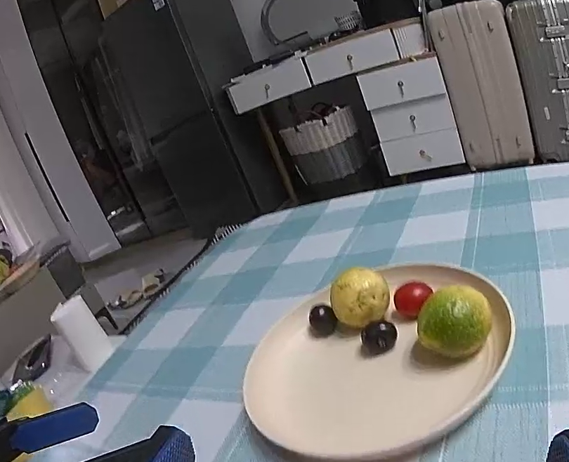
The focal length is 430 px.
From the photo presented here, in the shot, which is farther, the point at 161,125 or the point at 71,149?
the point at 71,149

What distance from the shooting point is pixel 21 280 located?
1.208 meters

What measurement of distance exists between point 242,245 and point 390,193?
0.238m

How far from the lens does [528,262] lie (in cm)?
33.5

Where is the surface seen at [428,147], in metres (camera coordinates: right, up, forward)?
(0.595, 0.375, 1.758)

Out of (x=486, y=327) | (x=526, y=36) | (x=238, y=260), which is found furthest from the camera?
(x=526, y=36)

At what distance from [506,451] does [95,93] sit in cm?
293.6

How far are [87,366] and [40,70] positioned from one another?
282.8 cm

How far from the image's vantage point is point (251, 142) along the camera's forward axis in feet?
7.344

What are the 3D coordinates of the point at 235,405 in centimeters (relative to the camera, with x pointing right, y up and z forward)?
(-4.3, -13.8, 32.7)

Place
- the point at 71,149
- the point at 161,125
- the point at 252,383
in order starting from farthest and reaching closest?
the point at 71,149
the point at 161,125
the point at 252,383

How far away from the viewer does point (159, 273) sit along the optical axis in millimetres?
2204

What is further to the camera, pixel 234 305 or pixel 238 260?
pixel 238 260

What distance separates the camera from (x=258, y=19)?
2274 mm

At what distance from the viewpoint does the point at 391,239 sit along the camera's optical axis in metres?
0.480

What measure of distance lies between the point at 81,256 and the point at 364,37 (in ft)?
9.414

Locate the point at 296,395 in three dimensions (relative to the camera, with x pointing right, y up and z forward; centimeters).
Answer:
(0.6, -12.0, 30.1)

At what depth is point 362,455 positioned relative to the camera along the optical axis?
7.88 inches

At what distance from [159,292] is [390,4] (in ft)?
5.372

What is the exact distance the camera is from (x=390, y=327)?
298 mm

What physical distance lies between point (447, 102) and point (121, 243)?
98.56 inches

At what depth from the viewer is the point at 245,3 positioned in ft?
7.408

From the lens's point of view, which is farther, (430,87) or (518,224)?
(430,87)
